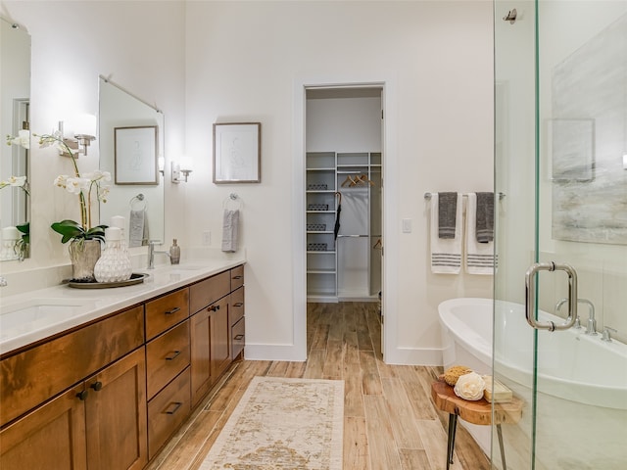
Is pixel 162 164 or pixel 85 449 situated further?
pixel 162 164

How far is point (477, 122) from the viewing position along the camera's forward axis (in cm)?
280

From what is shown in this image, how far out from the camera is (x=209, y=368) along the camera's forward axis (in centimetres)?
219

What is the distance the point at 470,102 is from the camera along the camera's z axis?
281cm

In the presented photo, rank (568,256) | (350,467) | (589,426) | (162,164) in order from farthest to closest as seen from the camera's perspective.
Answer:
1. (162,164)
2. (350,467)
3. (568,256)
4. (589,426)

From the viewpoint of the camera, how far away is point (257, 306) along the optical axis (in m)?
3.00

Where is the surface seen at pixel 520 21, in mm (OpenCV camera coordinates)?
(666, -688, 1104)

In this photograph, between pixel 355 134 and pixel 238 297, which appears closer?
pixel 238 297

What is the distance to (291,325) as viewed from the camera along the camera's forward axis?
9.75ft

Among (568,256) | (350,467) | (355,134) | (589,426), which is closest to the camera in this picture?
(589,426)

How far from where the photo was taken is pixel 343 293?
16.9 ft

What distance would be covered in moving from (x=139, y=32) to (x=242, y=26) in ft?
3.00

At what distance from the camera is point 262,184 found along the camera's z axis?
2967mm

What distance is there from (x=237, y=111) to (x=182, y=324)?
1.94 meters

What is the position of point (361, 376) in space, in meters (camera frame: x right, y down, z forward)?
(0.36, 1.08, 2.63)

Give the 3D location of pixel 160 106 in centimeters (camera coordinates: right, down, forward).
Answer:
(-118, -99, 265)

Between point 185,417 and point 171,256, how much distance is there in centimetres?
118

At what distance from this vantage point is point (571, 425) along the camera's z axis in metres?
1.07

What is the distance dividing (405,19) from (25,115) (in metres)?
2.75

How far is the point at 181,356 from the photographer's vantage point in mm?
1827

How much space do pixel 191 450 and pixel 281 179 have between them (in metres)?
2.01

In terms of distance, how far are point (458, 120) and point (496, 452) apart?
7.84 feet

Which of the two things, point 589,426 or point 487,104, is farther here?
point 487,104
